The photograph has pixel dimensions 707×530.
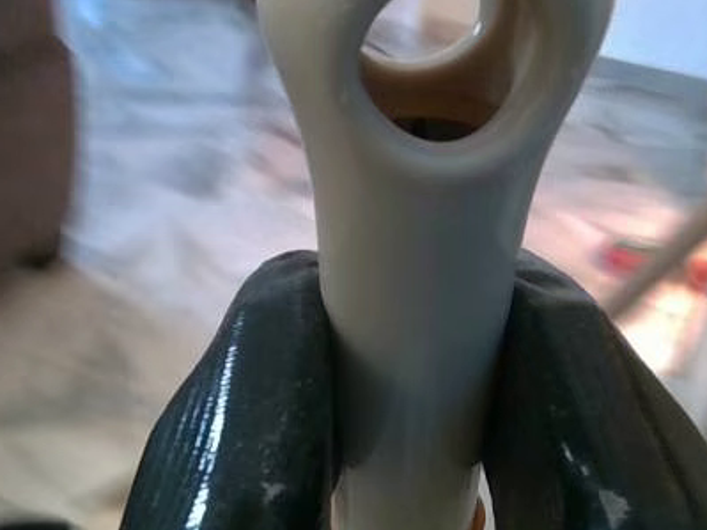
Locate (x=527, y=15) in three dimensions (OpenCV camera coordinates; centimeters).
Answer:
(1.5, -2.2, 6.2)

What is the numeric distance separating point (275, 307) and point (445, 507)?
0.128 ft

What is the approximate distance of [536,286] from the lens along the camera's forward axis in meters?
0.080

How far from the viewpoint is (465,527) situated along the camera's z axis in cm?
10.1

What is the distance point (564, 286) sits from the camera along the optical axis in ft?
0.267

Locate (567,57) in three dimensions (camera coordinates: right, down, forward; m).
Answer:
(0.019, -0.018, 0.062)

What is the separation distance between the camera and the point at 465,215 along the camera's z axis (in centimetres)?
6.5

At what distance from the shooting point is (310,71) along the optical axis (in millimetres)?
60

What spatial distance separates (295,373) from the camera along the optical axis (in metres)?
0.067

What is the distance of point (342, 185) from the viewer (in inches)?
2.57

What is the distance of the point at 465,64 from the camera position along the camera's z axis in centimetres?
7.0

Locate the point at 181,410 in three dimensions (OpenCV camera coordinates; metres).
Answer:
(-0.015, 0.013, 0.066)

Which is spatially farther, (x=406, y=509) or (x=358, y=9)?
(x=406, y=509)

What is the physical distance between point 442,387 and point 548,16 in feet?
0.129

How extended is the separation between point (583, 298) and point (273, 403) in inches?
1.44

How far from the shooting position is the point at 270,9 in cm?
6.1
